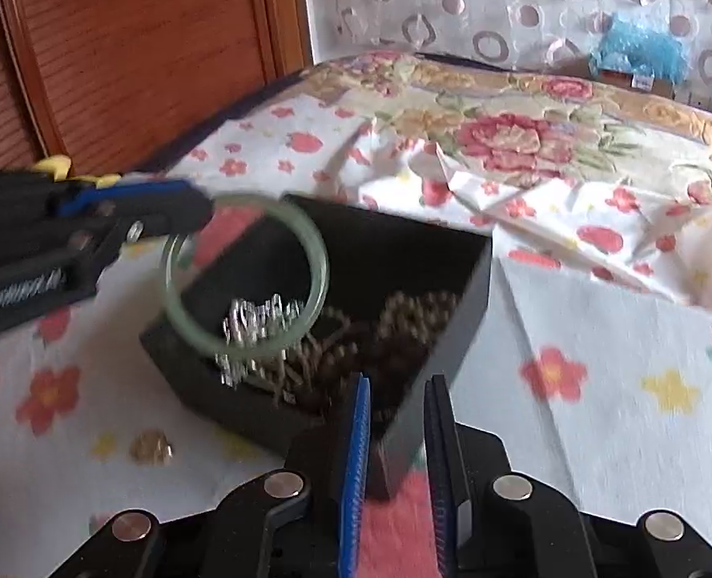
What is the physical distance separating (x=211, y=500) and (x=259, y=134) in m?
0.897

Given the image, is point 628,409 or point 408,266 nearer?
point 628,409

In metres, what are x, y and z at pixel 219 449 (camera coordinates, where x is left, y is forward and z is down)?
(0.069, 0.232, 0.080)

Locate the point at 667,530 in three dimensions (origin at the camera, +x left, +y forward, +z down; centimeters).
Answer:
(-4.9, 6.1, 4.0)

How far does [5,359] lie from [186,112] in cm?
95.0

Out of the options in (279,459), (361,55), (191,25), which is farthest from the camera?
(361,55)

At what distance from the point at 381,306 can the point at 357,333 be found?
2.8 cm

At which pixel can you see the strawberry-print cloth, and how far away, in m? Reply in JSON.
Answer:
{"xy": [680, 451], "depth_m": 0.190}

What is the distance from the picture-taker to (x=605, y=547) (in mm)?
67

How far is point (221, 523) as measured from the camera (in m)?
0.070

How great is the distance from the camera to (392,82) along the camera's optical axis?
1.244 metres

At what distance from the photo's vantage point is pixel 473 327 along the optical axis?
0.247 m

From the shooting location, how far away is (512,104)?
1.127 meters

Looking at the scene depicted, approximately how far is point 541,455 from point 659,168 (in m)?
0.911

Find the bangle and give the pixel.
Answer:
(311, 242)

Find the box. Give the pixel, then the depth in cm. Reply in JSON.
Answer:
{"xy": [464, 307], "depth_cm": 21.6}

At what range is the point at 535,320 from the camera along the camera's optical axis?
0.869 ft

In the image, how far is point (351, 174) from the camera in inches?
34.45

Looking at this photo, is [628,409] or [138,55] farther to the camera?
[138,55]

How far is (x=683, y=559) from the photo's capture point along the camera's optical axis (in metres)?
0.054
